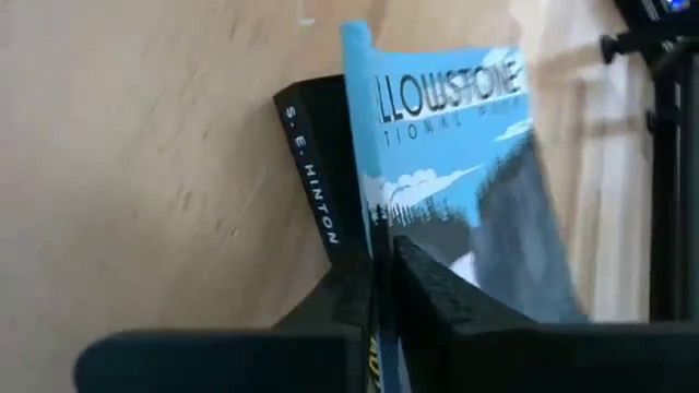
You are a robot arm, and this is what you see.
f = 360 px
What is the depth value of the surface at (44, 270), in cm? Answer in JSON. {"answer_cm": 8.4}
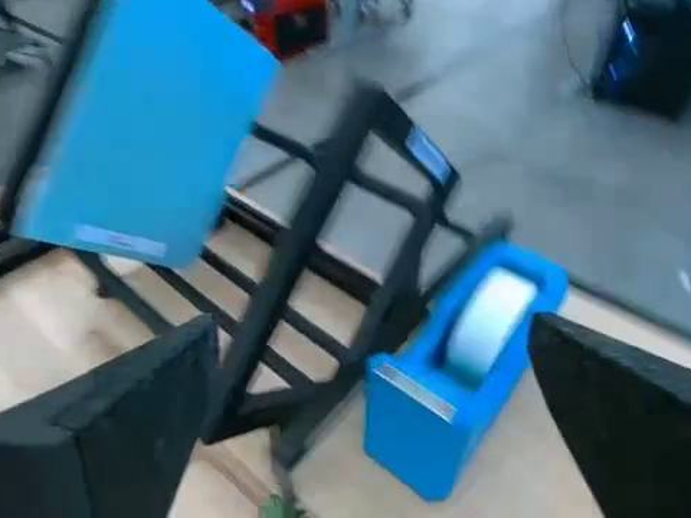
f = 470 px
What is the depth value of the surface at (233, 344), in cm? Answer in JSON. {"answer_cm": 23.7}
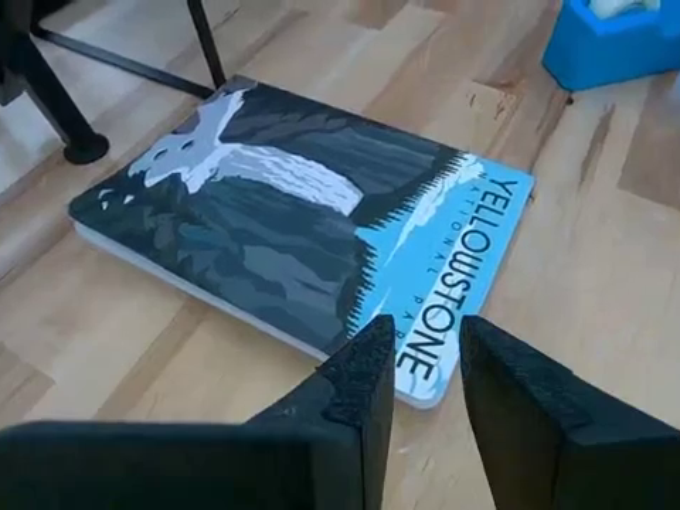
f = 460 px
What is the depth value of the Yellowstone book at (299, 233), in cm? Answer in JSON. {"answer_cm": 24.3}
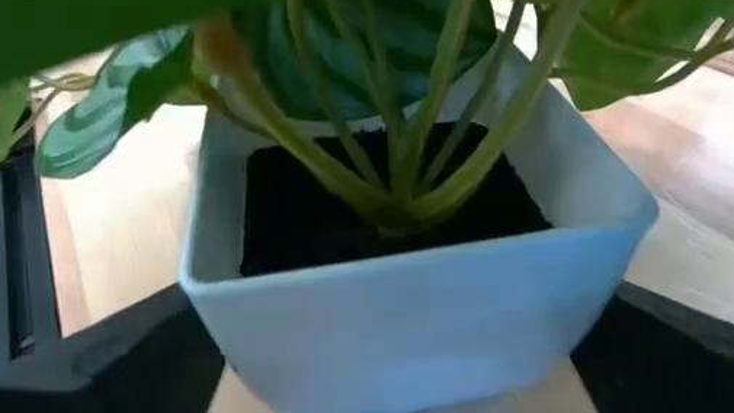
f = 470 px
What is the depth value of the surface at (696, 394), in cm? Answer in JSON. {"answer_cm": 6.8}
